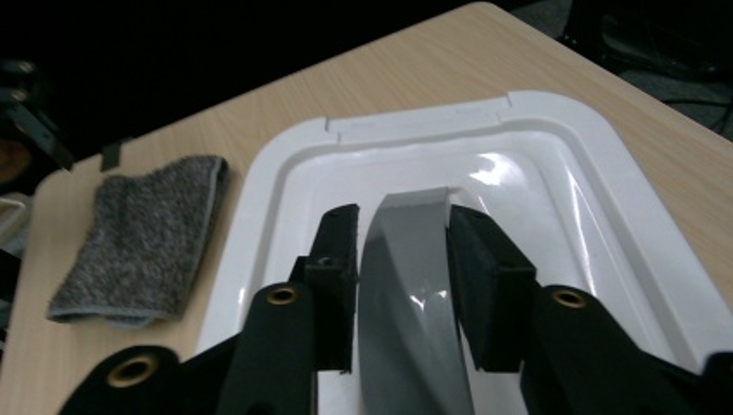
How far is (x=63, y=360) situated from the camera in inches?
11.34

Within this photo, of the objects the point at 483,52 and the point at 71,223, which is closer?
the point at 71,223

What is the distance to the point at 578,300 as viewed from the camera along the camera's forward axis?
0.07 m

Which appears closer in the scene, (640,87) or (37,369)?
(37,369)

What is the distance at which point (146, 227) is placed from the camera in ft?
1.01

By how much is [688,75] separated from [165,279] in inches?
68.21

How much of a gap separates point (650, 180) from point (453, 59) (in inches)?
9.56

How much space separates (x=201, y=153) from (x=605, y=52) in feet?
5.17

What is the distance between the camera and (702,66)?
1281 mm

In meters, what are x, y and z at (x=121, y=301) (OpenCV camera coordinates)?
(-0.176, 0.068, 0.269)

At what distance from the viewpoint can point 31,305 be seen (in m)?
0.33

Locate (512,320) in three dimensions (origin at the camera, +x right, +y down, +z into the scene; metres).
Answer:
(0.028, 0.022, 0.071)

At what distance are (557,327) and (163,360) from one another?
0.204ft

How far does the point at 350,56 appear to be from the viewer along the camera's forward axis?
0.48m

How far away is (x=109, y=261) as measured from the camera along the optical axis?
0.28 meters

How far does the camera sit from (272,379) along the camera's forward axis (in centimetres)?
5.0

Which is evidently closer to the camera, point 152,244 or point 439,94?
point 152,244

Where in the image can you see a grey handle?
[407,293]
